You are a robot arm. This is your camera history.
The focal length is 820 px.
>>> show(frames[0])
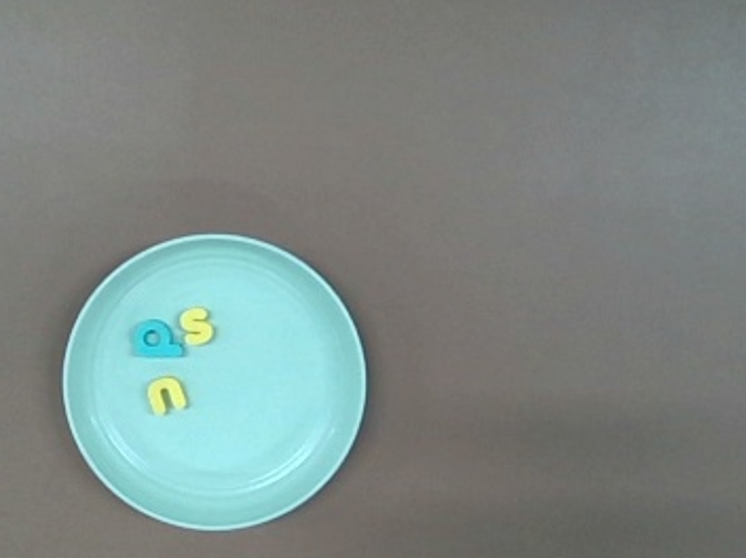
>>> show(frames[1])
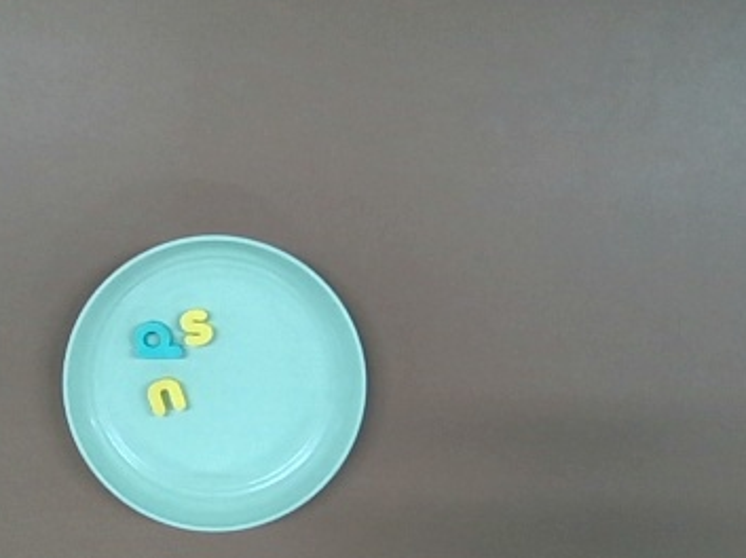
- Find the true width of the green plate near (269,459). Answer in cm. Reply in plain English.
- I'd estimate 20.0 cm.
